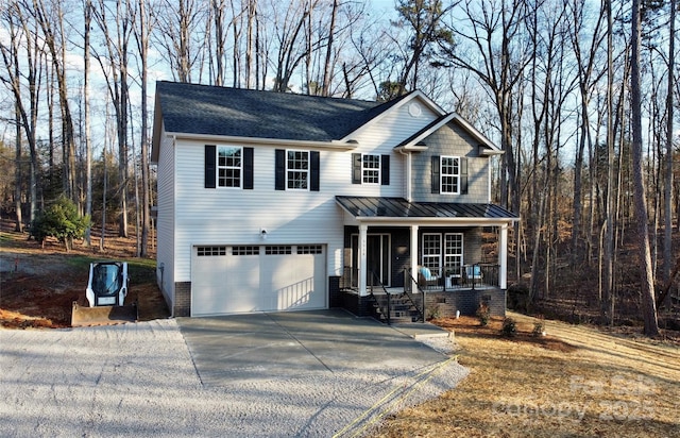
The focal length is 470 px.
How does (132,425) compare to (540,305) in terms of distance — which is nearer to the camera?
(132,425)

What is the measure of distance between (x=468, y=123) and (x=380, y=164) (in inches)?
135

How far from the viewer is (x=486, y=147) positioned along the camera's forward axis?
1689cm

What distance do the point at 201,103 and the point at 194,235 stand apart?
475 centimetres

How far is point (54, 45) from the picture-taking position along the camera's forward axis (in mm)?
26891

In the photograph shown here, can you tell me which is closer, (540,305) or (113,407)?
(113,407)

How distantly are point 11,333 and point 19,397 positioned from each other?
17.1 ft

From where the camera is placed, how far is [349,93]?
31.2 meters

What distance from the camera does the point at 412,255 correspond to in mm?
14570

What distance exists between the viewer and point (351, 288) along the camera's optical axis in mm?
15273

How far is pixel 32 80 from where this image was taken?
28.1m

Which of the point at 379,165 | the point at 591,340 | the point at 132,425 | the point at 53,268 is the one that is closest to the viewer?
the point at 132,425

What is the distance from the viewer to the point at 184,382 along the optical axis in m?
8.38

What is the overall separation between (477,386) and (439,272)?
797cm

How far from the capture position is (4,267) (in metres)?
18.5

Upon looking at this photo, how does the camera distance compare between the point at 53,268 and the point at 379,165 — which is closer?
the point at 379,165

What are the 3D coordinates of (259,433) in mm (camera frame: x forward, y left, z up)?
(6480, 1103, -2945)

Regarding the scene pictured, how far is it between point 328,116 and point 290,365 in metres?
10.1

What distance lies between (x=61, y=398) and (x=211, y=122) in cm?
888

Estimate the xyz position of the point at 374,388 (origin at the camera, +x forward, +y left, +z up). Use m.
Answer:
(8.23, -0.60, -2.96)

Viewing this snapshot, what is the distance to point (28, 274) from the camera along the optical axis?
1817 cm

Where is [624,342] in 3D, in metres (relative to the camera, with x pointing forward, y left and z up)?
(13.56, -8.18, -3.56)

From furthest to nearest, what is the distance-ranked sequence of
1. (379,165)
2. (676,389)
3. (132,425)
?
(379,165) → (676,389) → (132,425)
